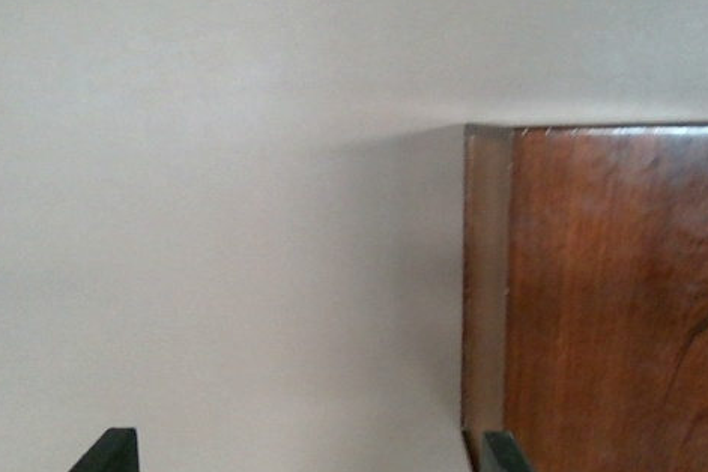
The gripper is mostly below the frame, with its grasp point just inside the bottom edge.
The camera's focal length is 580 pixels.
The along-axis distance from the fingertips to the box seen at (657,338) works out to 24.6 cm.
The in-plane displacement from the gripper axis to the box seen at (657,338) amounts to 23.1 cm to the right and 2.9 cm down.
